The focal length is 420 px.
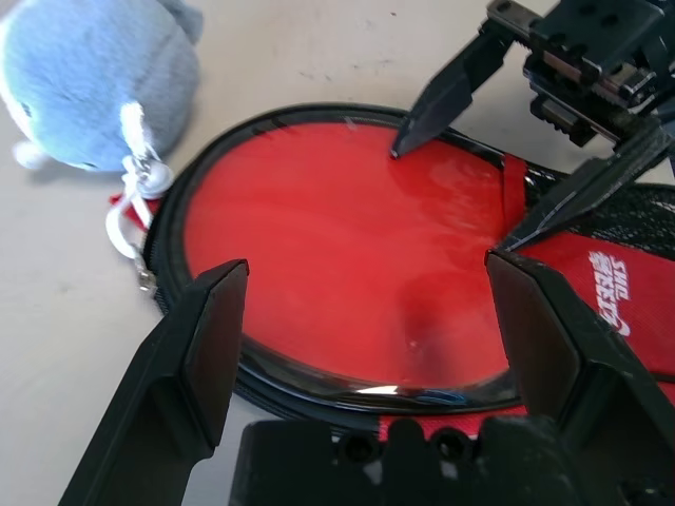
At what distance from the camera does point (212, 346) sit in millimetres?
91

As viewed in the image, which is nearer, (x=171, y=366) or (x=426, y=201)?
(x=171, y=366)

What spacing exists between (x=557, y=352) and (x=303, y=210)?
0.473 feet

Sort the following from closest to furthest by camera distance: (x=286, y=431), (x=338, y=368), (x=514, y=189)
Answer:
(x=286, y=431) < (x=338, y=368) < (x=514, y=189)

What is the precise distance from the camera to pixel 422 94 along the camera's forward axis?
23.6cm

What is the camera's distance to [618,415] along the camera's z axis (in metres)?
0.075

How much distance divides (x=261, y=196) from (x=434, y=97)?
4.33 inches

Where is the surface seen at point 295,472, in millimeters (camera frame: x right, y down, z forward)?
(-6, 32, 61)

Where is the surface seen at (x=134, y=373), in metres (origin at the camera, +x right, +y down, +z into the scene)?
(-0.038, 0.022, 0.077)

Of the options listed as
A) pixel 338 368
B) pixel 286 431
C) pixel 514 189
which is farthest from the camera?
pixel 514 189

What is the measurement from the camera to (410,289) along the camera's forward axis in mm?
188

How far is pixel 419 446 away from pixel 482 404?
107mm

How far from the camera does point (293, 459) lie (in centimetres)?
6.2

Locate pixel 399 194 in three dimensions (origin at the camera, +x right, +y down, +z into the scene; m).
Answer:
(0.033, -0.033, 0.223)

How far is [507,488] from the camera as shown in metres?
0.056

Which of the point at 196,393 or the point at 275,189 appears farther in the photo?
the point at 275,189

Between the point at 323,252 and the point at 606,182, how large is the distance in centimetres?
13.1

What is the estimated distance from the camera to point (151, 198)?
0.704 feet

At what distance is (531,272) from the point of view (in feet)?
0.337

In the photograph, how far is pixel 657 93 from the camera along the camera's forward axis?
7.06 inches

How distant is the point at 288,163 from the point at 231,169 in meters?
0.030

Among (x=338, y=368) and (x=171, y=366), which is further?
(x=338, y=368)

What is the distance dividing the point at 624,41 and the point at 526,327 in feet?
0.478
